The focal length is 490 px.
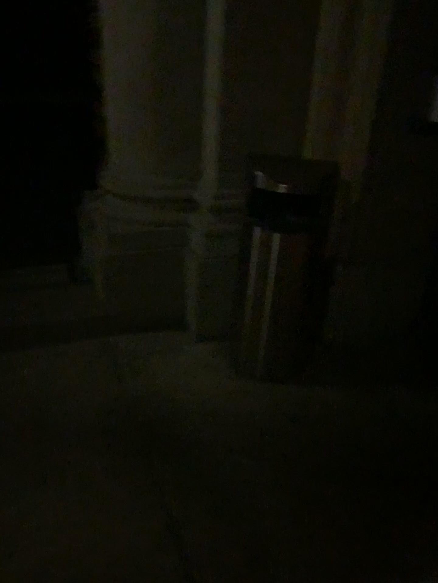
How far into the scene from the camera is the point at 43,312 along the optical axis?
2625 mm

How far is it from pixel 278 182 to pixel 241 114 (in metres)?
0.59

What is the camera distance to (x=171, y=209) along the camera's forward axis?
8.57 ft

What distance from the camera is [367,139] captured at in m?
2.33

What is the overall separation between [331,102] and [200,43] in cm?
67

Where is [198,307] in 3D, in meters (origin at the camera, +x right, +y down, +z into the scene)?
(-0.11, 0.12, 2.63)

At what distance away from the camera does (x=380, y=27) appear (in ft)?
6.86

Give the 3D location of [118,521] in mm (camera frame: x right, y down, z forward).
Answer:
(-338, 804, 1653)

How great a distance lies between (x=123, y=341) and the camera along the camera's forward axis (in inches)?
103

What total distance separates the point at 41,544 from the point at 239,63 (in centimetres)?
212

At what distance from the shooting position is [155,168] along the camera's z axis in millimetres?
2543

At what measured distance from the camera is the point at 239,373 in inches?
94.2

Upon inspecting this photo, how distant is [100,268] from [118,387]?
0.63 metres

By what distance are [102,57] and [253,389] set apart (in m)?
1.76

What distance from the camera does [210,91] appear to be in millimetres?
2283

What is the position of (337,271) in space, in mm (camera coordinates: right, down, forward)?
(638, -76, 2600)

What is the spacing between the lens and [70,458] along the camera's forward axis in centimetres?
189

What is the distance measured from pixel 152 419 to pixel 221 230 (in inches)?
38.3
